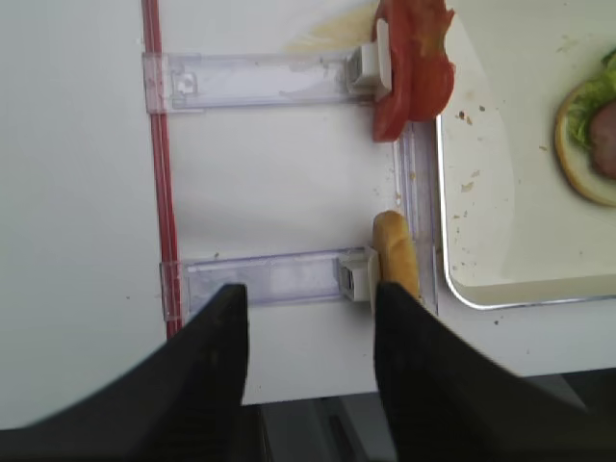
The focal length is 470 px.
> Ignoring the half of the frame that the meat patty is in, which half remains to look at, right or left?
left
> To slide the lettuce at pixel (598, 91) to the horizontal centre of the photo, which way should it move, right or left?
left
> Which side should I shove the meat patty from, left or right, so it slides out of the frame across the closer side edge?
left
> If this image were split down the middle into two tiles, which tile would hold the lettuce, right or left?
right
